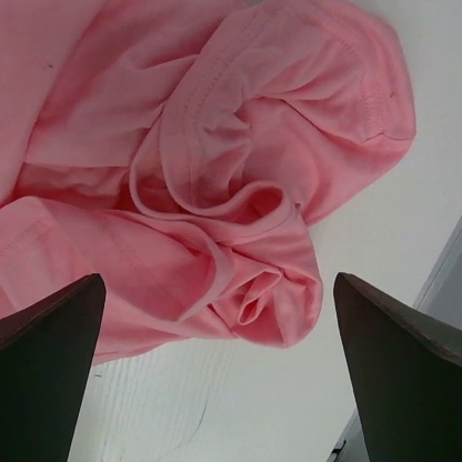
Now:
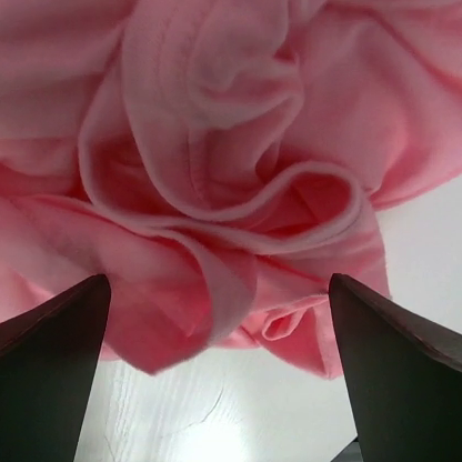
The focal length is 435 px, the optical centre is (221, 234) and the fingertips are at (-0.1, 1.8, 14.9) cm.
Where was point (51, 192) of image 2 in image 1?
[103, 206]
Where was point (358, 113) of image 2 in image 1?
[286, 157]
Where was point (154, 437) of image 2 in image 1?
out of view
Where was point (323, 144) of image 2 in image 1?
[268, 175]
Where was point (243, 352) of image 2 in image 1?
[223, 346]
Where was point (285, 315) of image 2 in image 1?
[253, 300]
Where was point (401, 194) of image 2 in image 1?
[321, 212]
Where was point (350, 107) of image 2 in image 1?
[281, 153]
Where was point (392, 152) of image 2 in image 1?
[311, 185]
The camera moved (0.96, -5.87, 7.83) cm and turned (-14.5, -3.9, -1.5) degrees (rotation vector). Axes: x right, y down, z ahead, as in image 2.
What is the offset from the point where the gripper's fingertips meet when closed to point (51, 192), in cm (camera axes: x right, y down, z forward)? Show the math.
In image 1: (103, 206)
Lens distortion: small
Without the rotation = (103, 206) rotated by (14.5, 3.9, 1.5) degrees = (132, 90)
Disparity in y = 90 - 192 = -102 px
Pixels from centre = 90 - 234 = -144 px
Depth = (focal length * move down - pixels from centre * move ahead) / disparity = (435 * (-5.87) - (-144) * 7.83) / (-102) = (-2553.45 - (-1127.52)) / (-102) = -1425.93 / (-102) = 14.0 cm
Right of the camera = (x - centre x) * depth / focal length = (51 - 221) * 14.0 / 435 = -5.5 cm
Down from the camera = (y - centre y) * depth / focal length = (192 - 234) * 14.0 / 435 = -1.4 cm
From the fingertips = (right, down, depth) - fingertips = (-5.5, -1.4, 14.0) - (-0.1, 1.8, 14.9) = (-5.4, -3.2, -0.9) cm
Would closing now pinch that exact spot? no
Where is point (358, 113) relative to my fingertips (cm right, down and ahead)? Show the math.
In image 1: (286, 157)
Lens distortion: small
Without the rotation = (286, 157) rotated by (14.5, 3.9, 1.5) degrees = (327, 36)
Disparity in y = 36 - 113 = -77 px
Pixels from centre = 36 - 234 = -198 px
Depth = (focal length * move down - pixels from centre * move ahead) / disparity = (435 * (-5.87) - (-198) * 7.83) / (-77) = (-2553.45 - (-1550.34)) / (-77) = -1003.11 / (-77) = 13.0 cm
Right of the camera = (x - centre x) * depth / focal length = (358 - 221) * 13.0 / 435 = 4.1 cm
Down from the camera = (y - centre y) * depth / focal length = (113 - 234) * 13.0 / 435 = -3.6 cm
From the fingertips = (right, down, depth) - fingertips = (4.1, -3.6, 13.0) - (-0.1, 1.8, 14.9) = (4.2, -5.4, -1.9) cm
Would closing now pinch that exact spot? no
